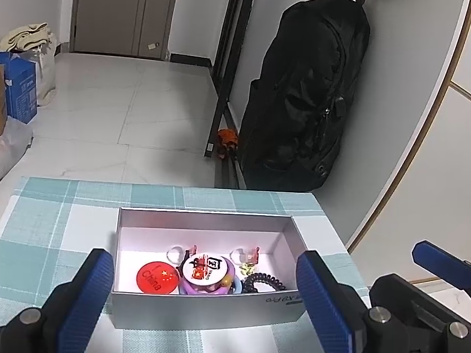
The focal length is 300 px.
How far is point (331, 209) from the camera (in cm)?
61.7
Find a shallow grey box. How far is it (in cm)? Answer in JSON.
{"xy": [148, 233], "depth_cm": 30.1}
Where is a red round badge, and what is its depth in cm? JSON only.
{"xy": [156, 277], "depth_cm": 28.5}
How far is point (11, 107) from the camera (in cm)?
107.1
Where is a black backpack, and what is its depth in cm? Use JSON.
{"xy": [302, 95], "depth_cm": 50.7}
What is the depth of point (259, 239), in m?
0.330
